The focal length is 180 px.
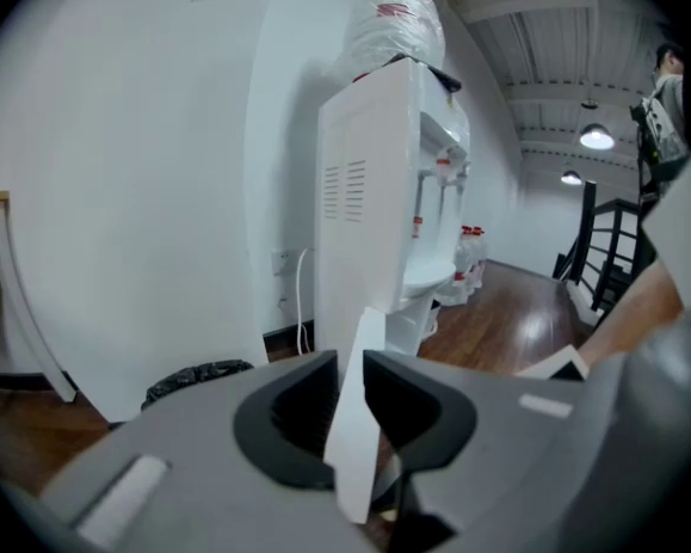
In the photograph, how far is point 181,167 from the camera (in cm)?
18.5

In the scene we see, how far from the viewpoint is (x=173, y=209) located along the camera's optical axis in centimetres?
19.9

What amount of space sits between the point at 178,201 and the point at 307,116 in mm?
486

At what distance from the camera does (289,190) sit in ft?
1.660

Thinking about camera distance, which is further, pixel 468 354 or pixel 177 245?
pixel 468 354

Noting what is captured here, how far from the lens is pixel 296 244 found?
0.583 m

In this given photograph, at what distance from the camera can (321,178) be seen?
38.0 centimetres

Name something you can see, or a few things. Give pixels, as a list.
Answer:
- white panel [353, 437]

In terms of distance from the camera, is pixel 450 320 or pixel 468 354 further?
pixel 450 320

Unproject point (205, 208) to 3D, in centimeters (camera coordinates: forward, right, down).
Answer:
(22.9, -22.3, -10.7)

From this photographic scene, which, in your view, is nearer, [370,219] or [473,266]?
[370,219]

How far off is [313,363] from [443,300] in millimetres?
1164

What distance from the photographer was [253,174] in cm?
43.2

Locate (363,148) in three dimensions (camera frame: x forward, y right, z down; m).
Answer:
(0.270, 0.034, -0.223)

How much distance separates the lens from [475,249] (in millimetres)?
1043

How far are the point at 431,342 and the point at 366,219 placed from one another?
2.343ft

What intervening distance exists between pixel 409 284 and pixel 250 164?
52.0 cm

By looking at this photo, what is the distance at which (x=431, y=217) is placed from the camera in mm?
361
